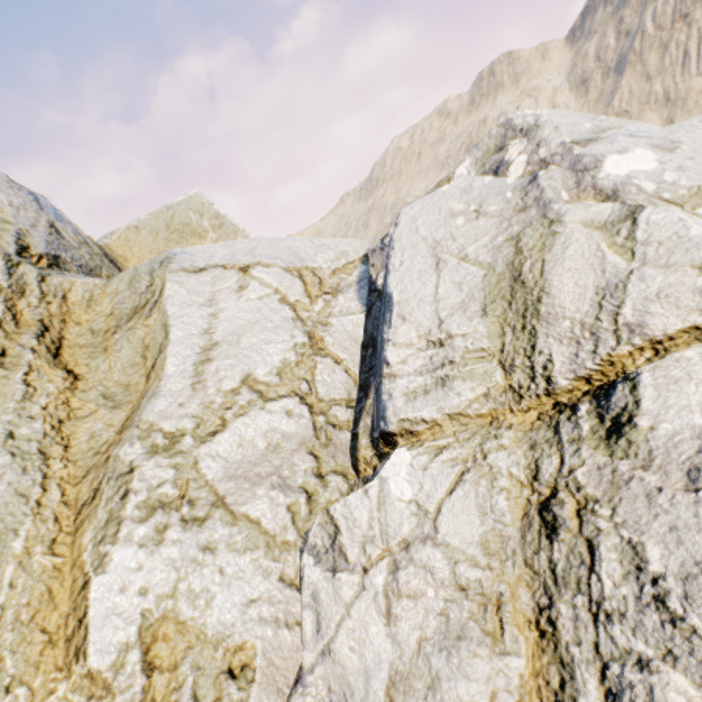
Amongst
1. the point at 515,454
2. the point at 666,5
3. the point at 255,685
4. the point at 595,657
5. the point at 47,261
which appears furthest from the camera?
the point at 666,5

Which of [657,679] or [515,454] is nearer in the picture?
[657,679]

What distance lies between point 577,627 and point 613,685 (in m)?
0.40

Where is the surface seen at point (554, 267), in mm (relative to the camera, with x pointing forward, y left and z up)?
(4747, -2040, 832)

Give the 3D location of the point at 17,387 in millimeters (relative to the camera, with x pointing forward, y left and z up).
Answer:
(6741, 4067, -448)

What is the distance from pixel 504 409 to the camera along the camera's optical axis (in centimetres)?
472

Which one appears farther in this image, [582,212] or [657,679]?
[582,212]

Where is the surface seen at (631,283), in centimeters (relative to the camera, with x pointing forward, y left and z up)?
(403, -242, 59)

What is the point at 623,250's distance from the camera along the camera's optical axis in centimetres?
422

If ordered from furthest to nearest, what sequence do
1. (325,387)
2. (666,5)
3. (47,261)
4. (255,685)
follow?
(666,5) → (47,261) → (325,387) → (255,685)

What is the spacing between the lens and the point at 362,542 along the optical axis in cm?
474

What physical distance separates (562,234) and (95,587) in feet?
18.7

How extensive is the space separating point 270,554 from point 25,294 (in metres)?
5.16

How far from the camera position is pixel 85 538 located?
5.53 m

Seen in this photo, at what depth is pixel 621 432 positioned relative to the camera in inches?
144

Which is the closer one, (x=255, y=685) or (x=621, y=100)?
(x=255, y=685)

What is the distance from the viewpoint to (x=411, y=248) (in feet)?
19.4

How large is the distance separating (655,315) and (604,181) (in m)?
1.93

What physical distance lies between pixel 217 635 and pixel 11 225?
7.50 meters

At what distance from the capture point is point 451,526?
437cm

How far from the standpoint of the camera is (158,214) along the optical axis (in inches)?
532

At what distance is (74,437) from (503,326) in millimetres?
5383

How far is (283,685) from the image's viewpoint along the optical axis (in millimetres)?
4784
